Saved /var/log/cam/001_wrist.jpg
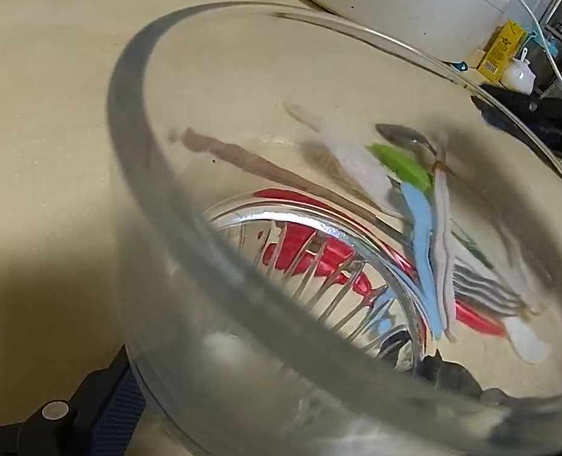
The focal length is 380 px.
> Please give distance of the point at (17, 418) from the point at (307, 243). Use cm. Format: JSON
{"answer_cm": 13.1}
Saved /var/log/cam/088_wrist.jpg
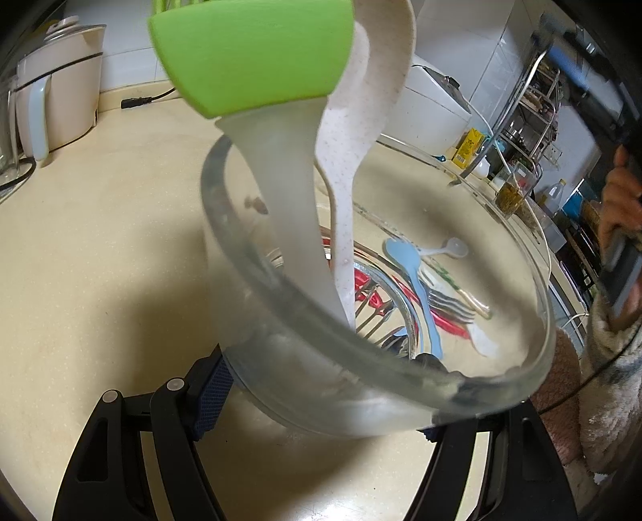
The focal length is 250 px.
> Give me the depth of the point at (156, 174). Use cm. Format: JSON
{"answer_cm": 19.3}
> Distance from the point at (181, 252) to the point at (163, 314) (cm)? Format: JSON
{"answer_cm": 4.8}
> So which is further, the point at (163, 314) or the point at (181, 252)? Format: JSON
{"answer": "point at (181, 252)"}
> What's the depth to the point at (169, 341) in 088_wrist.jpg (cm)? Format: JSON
{"answer_cm": 11.1}
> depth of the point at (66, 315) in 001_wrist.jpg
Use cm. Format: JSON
{"answer_cm": 11.6}
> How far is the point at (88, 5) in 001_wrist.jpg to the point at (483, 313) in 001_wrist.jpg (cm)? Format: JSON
{"answer_cm": 41.6}
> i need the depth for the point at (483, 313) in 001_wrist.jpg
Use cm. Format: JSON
{"answer_cm": 16.6}
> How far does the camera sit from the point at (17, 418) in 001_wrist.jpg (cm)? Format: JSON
{"answer_cm": 8.7}
